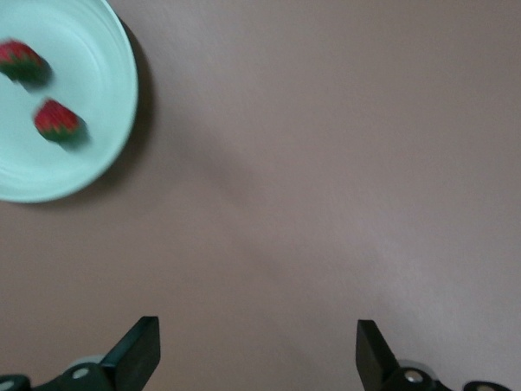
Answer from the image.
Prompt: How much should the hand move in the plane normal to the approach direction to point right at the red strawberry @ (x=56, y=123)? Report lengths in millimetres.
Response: Left 172 mm and up 124 mm.

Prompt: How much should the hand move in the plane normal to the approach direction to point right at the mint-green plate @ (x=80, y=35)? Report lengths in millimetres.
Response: Left 161 mm and up 202 mm.

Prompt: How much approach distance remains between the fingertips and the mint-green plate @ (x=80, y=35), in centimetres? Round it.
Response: 14 cm.

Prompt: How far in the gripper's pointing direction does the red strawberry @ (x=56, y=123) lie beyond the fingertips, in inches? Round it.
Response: 5 in.

